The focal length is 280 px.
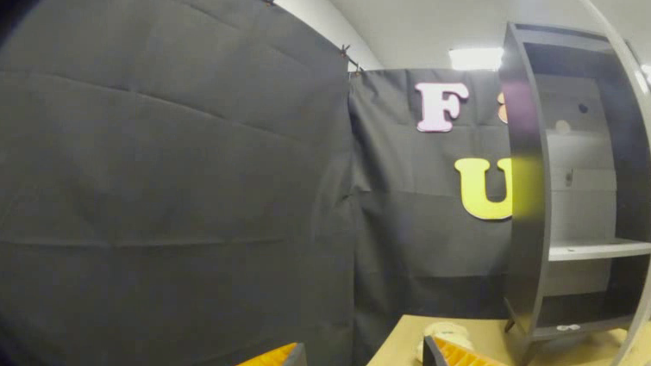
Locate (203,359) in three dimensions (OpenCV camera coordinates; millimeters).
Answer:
(-362, 542, 563)

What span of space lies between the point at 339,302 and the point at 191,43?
1244mm

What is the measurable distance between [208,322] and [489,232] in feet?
3.777

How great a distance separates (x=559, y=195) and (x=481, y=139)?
654 millimetres

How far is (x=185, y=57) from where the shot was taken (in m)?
0.634

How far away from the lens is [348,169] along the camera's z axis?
52.24 inches

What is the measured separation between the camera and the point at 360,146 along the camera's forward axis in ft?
4.472

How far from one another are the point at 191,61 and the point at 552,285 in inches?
52.32

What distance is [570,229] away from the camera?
0.590 metres

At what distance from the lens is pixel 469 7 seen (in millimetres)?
1907

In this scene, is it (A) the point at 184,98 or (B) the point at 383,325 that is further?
(B) the point at 383,325

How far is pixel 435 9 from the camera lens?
82.64 inches

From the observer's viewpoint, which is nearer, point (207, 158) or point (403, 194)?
point (207, 158)

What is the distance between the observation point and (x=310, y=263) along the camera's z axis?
1.023 meters

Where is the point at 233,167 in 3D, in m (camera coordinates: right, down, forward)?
(-0.273, -0.054, 0.783)

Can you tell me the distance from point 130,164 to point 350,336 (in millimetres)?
1194

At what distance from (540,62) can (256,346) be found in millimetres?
1383

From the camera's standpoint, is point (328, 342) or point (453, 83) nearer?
point (328, 342)

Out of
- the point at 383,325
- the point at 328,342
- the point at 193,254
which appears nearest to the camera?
the point at 193,254

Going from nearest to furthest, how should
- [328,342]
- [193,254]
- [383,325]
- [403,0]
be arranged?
[193,254]
[328,342]
[383,325]
[403,0]

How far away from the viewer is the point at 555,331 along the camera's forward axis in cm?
36.7

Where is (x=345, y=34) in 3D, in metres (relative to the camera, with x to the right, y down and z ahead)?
(0.154, -1.721, 2.418)

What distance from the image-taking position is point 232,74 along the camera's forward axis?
0.791 metres
